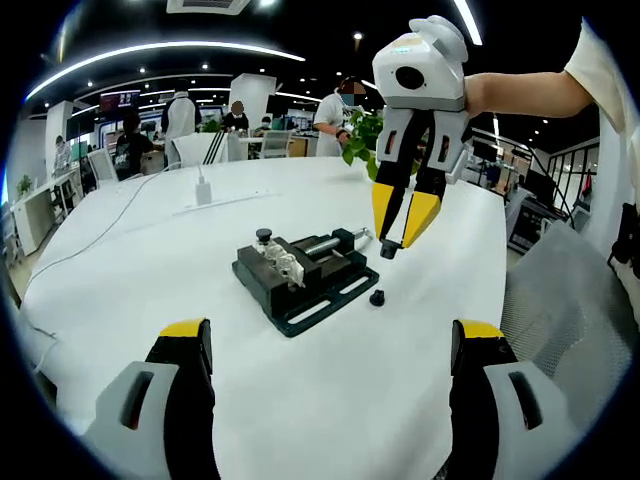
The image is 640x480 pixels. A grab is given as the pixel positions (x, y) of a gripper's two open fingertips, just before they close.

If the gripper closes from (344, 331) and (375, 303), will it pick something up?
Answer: No

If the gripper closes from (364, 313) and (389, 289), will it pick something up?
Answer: Yes

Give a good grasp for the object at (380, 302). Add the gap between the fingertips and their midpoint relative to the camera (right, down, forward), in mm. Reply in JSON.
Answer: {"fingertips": [[368, 307], [385, 293]], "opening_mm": 35, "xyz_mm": [58, 80, 233]}

